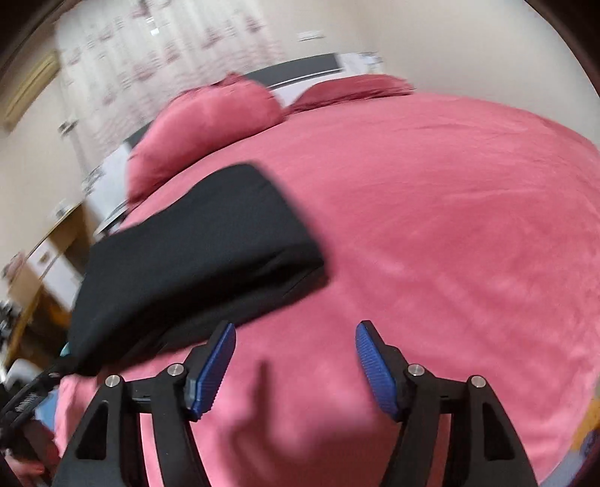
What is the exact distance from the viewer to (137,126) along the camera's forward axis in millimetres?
1258

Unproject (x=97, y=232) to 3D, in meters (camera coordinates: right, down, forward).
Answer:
(-1.549, -0.220, 1.317)

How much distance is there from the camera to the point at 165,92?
120.1 centimetres

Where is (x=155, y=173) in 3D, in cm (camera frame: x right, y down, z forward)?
(-62.5, -39.2, 84.6)

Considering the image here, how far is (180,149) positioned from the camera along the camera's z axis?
845 millimetres

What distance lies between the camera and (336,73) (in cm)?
152.9

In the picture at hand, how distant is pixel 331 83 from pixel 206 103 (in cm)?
74.9

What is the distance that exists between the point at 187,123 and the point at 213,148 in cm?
18.2

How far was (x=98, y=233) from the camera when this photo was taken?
1.314 m

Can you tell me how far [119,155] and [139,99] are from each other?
1.542ft

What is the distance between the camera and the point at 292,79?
4.835ft

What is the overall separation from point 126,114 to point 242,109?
1.190m

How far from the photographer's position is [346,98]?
1.015 m

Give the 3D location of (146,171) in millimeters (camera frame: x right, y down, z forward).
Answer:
(-666, -404, 827)

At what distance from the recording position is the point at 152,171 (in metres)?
0.839

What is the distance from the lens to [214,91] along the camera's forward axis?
1.005 meters
